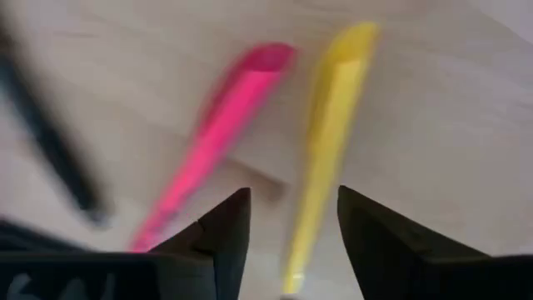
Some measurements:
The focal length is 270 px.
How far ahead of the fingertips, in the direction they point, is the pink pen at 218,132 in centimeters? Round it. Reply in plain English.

About 1 centimetre along the axis.

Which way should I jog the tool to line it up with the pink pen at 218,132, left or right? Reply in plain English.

I'm going with left.

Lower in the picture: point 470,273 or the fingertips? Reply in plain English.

Point 470,273 is lower in the picture.

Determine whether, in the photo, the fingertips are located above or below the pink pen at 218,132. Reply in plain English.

In the photo, the fingertips are below the pink pen at 218,132.

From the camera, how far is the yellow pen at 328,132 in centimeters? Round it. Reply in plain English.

It's 11 centimetres away.

